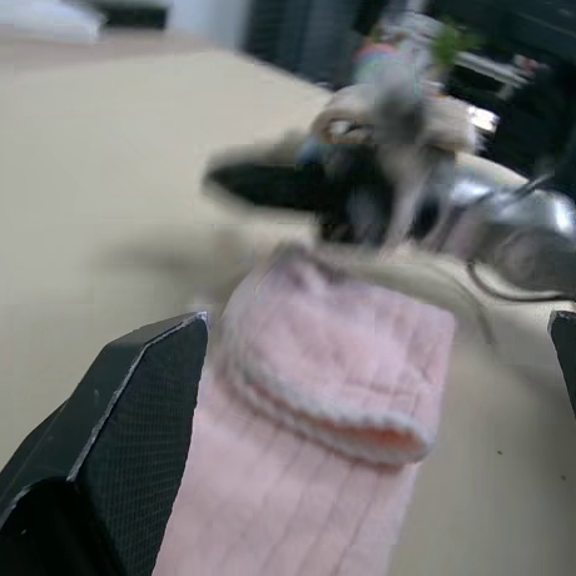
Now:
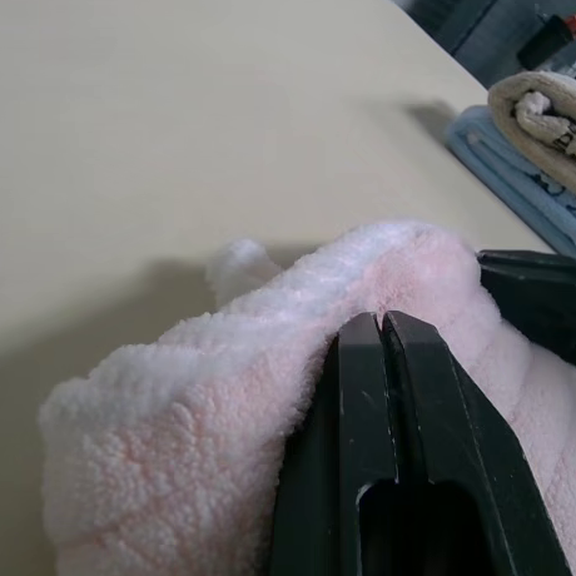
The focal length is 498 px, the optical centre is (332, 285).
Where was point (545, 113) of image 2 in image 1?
[350, 125]
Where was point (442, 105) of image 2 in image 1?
[292, 133]
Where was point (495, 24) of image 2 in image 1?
[321, 13]
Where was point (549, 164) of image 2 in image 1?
hidden
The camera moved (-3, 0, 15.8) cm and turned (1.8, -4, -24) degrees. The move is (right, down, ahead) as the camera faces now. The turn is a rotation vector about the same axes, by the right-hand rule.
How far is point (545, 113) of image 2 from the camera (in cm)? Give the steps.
Match in image 1: (350, 125)
Lens distortion: small
Corrected for the turn = (350, 125) rotated by (-1.8, 4, 24) degrees = (444, 169)
Parallax in x = 444 - 545 = -101 px
Pixels from centre = 444 - 332 = 112 px
Depth = (focal length · move right - pixels from centre · move ahead) / parallax = (498 · (-3) - 112 · 15.8) / (-101) = (-1494 - 1769.6) / (-101) = -3263.6 / (-101) = 32.3 cm
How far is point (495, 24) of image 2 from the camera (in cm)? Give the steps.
Match in image 1: (321, 13)
Lens distortion: small
Corrected for the turn = (321, 13) rotated by (-1.8, 4, 24) degrees = (462, 56)
Parallax in x = 462 - 495 = -33 px
Pixels from centre = 462 - 332 = 130 px
Depth = (focal length · move right - pixels from centre · move ahead) / parallax = (498 · (-3) - 130 · 15.8) / (-33) = (-1494 - 2054) / (-33) = -3548 / (-33) = 107.5 cm
